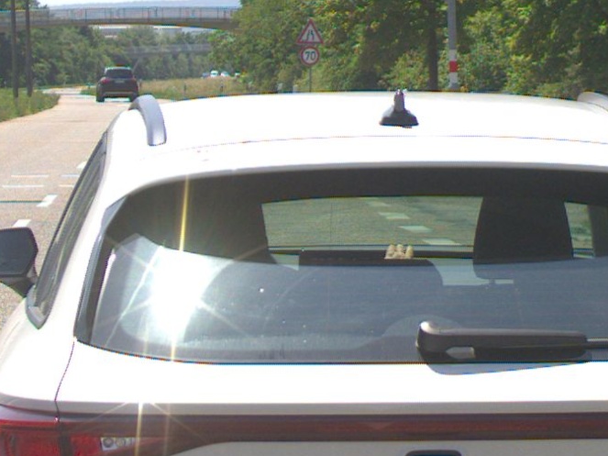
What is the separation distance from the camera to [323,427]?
5033 millimetres

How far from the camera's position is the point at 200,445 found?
5.00 m

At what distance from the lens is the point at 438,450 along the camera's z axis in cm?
503

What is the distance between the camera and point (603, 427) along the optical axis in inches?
199

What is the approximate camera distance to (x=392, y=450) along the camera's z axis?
501 cm

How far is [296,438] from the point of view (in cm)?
502

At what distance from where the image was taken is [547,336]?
5.32 meters

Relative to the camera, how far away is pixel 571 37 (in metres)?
65.1
